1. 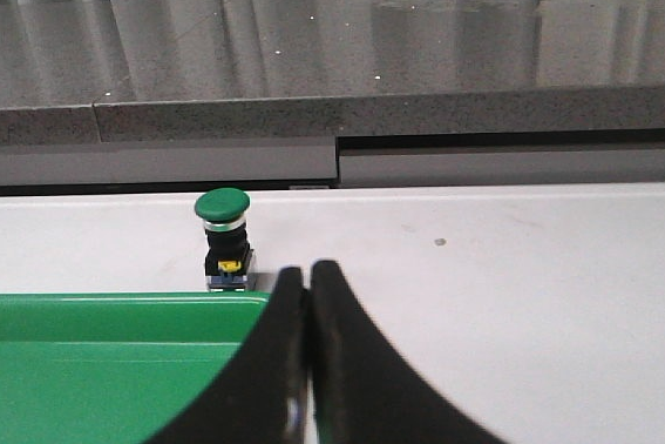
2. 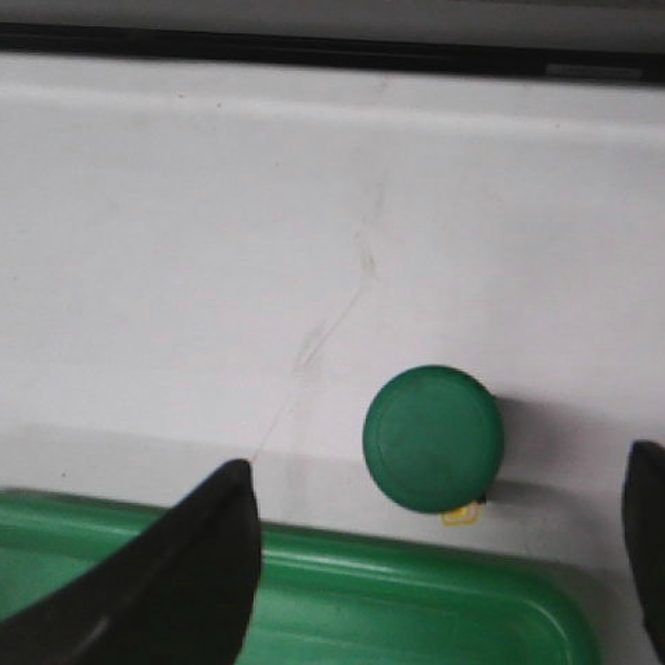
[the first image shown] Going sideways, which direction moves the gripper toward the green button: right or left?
Left.
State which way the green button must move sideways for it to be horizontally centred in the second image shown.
Left.
